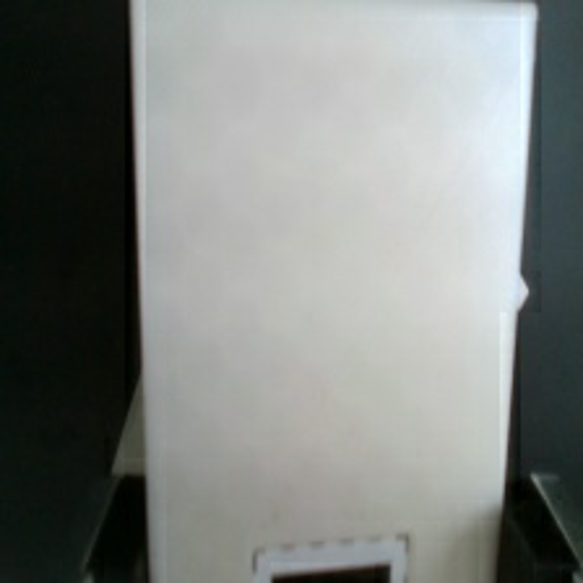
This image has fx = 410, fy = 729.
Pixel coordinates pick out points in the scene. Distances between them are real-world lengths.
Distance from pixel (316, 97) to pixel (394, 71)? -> Roughly 1.2 centimeters.
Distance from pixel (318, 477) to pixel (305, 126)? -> Roughly 3.3 centimeters.
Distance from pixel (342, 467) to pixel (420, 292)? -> Roughly 2.1 centimeters.
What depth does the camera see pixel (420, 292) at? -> Roughly 6.7 centimeters.
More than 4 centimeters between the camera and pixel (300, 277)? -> yep
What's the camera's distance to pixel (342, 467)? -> That's 6.9 centimeters.
